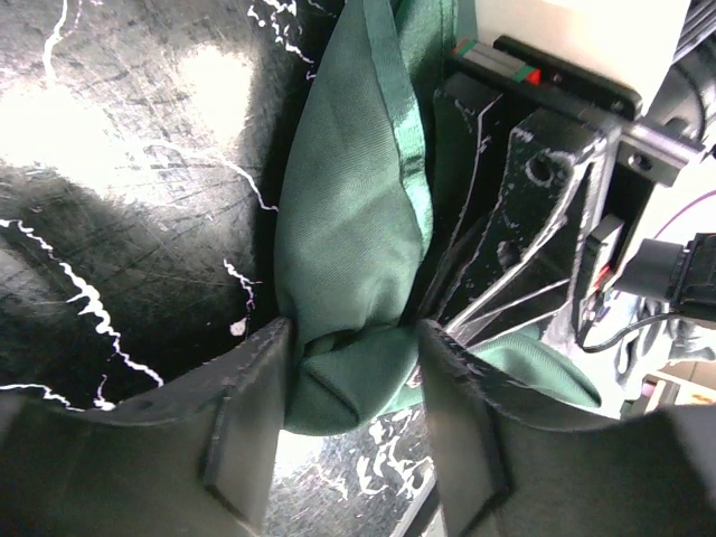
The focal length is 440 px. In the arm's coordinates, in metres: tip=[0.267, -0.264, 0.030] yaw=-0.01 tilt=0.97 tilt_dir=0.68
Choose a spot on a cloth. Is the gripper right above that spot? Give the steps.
Cloth: at (354, 228)
Going straight down, the gripper lands at: (354, 329)
Error right in the picture ≈ -0.001 m
Error up in the picture ≈ 0.035 m
Picture right, in the arm's axes = (cos(yaw), sin(yaw)) = (cos(-0.01), sin(-0.01)) = (1.000, -0.010)
Picture up, in the arm's axes = (-sin(yaw), cos(yaw)) = (0.010, 1.000)
Move = error right · picture right + error up · picture up = -0.001 · (1.000, -0.010) + 0.035 · (0.010, 1.000) = (-0.001, 0.035) m
New position = tip + move = (0.267, -0.264) + (-0.001, 0.035) = (0.266, -0.229) m
Length of the move = √((-0.001)² + 0.035²) = 0.035 m
Lined up (within 0.02 m)? 0.035 ≥ 0.02, so no
